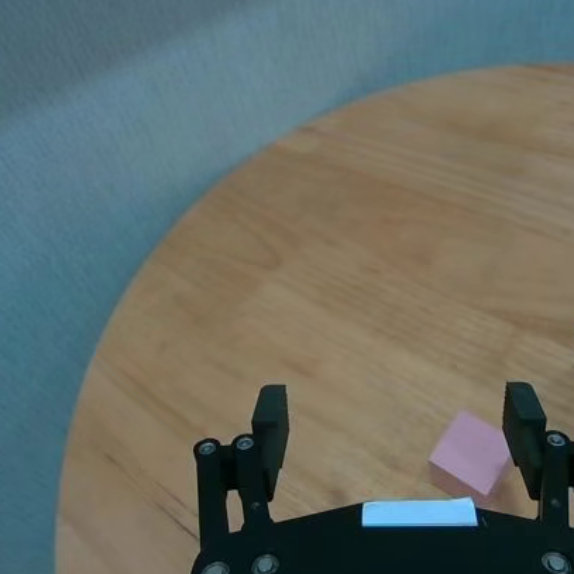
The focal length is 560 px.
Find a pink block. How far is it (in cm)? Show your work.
Location: (468, 456)
Endpoints: (439, 442), (500, 475)
Size in pixels = sqrt((500 - 439)^2 + (475 - 442)^2) = 69 px
Actual size ≈ 3.0 cm
Depth = focal length * actual size / size in pixels = 560 * 3.0 / 69 = 24.3 cm
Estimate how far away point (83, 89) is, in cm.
37.5
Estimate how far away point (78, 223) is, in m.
0.420
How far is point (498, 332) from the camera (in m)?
0.329
